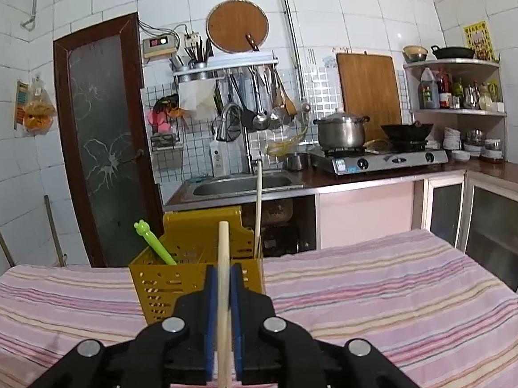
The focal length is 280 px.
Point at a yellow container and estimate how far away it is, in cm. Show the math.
Location: (189, 238)
Opposite edges: (131, 275), (253, 242)
Span in pixels = sqrt((253 - 131)^2 + (275 - 242)^2) = 126 px
Physical span ≈ 15.9 cm
Distance from the camera = focal length * physical span / span in pixels = 280 * 15.9 / 126 = 35.3 cm
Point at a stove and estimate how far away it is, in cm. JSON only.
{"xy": [335, 163], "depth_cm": 111.0}
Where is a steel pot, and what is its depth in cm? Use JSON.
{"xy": [340, 129], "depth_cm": 116.7}
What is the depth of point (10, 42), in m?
1.217
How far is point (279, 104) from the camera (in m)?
1.463
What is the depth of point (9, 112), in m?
1.321
